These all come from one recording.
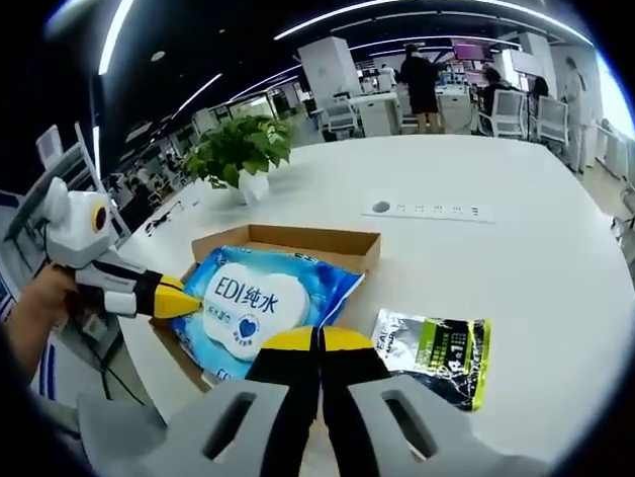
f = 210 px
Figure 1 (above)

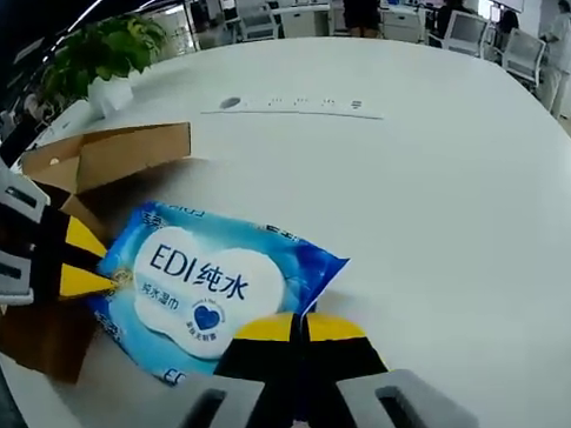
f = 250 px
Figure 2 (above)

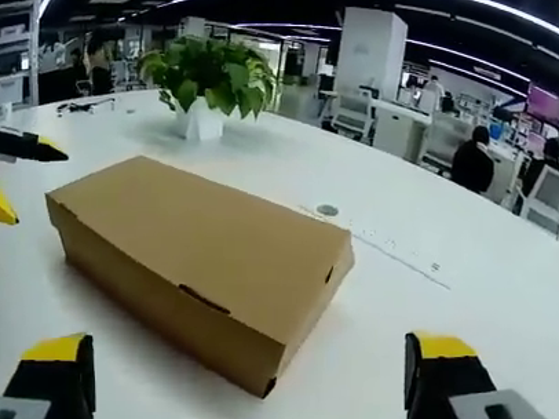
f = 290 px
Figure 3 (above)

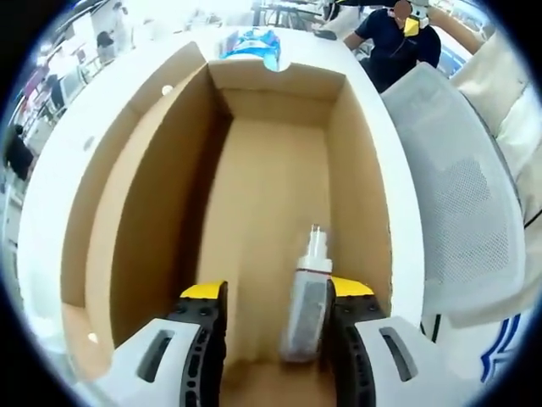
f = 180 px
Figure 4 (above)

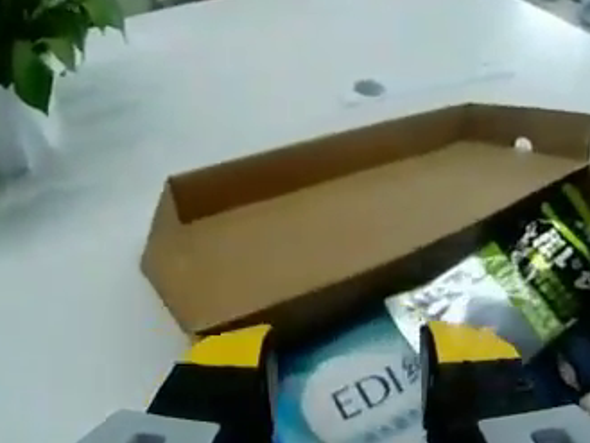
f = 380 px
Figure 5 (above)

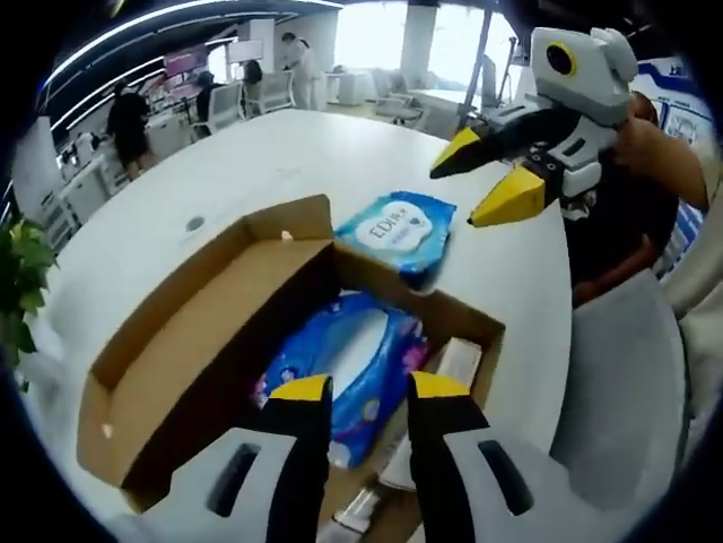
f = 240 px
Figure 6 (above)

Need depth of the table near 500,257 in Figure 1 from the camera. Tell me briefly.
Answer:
Approximately 0.254 m.
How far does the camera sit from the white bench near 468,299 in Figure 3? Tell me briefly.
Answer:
Estimated at 0.344 m.
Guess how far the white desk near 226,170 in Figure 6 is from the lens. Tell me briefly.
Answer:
Somewhere near 0.457 m.
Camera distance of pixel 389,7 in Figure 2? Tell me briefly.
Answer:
Depth: 1.903 m.
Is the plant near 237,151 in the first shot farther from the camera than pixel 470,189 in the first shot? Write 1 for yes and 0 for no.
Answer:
1
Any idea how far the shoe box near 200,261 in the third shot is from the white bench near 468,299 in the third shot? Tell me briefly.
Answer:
Around 0.376 m.
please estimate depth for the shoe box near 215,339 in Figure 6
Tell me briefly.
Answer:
Depth: 0.133 m.
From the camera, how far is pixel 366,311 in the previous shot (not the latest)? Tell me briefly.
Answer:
Somewhere near 0.208 m.
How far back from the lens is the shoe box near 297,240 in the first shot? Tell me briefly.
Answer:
About 0.406 m from the camera.
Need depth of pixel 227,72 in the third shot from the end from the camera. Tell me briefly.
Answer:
Looks like 0.151 m.
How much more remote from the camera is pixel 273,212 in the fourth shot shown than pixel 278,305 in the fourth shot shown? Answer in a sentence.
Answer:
Pixel 273,212 in the fourth shot shown sits 0.034 m further back.
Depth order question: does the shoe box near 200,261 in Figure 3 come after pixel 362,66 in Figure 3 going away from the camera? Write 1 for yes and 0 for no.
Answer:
0
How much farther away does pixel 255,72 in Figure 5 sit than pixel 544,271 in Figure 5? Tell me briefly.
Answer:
About 0.329 m further away.
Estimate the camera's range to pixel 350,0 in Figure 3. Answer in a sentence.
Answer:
Its depth is about 4.370 m.
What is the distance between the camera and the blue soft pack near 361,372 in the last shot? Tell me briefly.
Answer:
Roughly 0.154 m from the viewpoint.
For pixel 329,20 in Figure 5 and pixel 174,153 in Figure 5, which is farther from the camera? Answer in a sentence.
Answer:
It would be pixel 329,20 in Figure 5.
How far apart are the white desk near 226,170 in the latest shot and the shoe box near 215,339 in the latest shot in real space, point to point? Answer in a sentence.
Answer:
I get 0.490 m.
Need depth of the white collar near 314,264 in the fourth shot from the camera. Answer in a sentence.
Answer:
The depth is 0.107 m.
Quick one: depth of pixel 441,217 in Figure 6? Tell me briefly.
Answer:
About 0.313 m from the camera.
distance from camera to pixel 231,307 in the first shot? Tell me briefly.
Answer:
0.154 m, roughly.
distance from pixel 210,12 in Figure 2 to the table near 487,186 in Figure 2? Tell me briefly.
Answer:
6.087 m
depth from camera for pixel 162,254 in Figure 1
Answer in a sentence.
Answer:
I'd estimate 0.661 m.
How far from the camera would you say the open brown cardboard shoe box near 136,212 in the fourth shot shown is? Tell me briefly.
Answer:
0.086 m.
